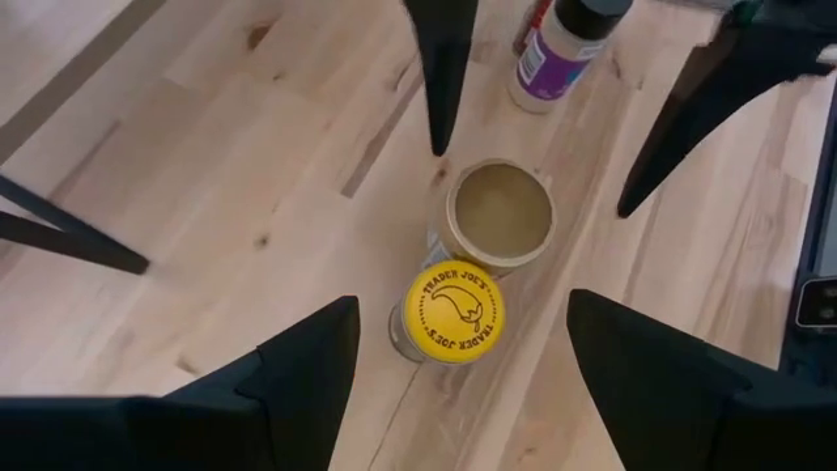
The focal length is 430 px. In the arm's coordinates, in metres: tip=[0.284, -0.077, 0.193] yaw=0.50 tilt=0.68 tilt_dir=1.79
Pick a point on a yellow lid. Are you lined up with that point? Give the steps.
Yellow lid: pixel (454, 309)
Where the gripper would land if it went straight down: (376, 349)
Gap right in the picture ≈ 0.024 m
Gap up in the picture ≈ 0.013 m
Picture right, in the arm's axes = (cos(yaw), sin(yaw)) = (cos(0.50), sin(0.50)) = (0.878, 0.479)
Picture up, in the arm's axes = (-sin(yaw), cos(yaw)) = (-0.479, 0.878)
Move = gap right × picture right + gap up × picture up = 0.024 × (0.878, 0.479) + 0.013 × (-0.479, 0.878) = (0.015, 0.023) m
New position = tip + move = (0.284, -0.077) + (0.015, 0.023) = (0.299, -0.054) m
Distance to move = √(0.015² + 0.023²) = 0.027 m
Lined up (within 0.02 m)? 0.027 ≥ 0.02, so no
